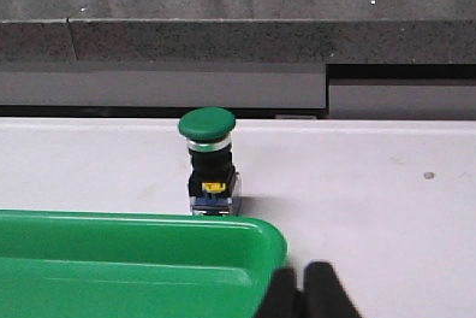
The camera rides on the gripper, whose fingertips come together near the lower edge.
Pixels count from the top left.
Q1. Quick one: lateral offset from the jaws to the green button at (206, 125) in mm? Roughly is fine.
A1. Left 64 mm

Q2. At what distance from the camera does the green button at (206, 125) appear in mm? Roughly is fine.
A2. 386 mm

